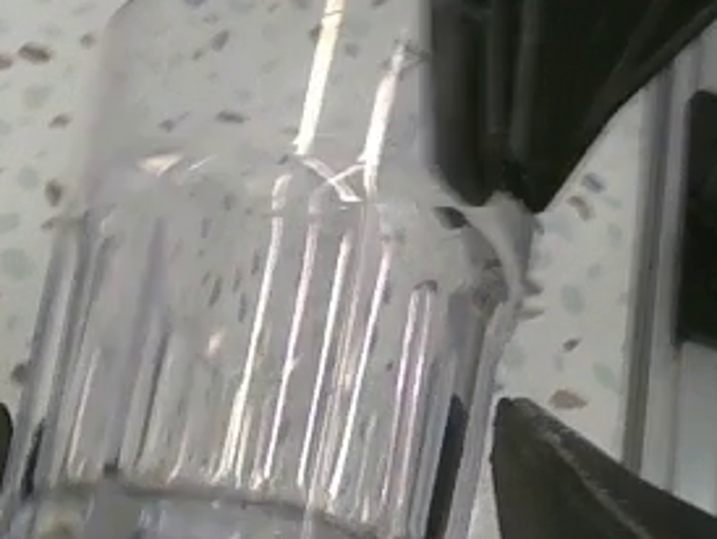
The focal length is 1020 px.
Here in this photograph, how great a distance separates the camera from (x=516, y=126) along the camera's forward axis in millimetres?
149

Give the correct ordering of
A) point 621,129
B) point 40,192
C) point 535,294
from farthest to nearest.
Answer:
point 621,129 > point 535,294 > point 40,192

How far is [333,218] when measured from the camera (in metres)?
0.141

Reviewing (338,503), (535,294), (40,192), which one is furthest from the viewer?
(535,294)

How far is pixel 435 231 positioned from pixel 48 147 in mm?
477

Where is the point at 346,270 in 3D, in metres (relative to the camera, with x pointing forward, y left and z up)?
(0.139, 0.002, 0.000)

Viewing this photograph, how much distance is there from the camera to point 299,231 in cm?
13.9

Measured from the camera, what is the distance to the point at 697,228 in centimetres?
63.9

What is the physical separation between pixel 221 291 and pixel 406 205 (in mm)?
29

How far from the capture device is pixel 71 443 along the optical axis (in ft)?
0.429

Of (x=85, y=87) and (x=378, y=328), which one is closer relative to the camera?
(x=378, y=328)

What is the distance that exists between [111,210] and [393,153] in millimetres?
41

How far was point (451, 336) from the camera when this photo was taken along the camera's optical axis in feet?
0.479

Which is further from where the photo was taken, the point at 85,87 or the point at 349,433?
the point at 85,87

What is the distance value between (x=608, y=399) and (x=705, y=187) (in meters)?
0.156

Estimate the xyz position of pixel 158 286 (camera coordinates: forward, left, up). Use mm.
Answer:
(137, 27, -2)

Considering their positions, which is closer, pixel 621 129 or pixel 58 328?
pixel 58 328

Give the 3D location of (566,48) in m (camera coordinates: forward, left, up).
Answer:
(0.156, -0.032, 0.034)

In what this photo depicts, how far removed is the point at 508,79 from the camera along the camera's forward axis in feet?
0.491

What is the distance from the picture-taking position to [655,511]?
0.334 feet

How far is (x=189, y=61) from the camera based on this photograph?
0.488ft

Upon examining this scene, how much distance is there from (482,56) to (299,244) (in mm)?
40

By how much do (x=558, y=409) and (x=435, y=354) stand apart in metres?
0.439
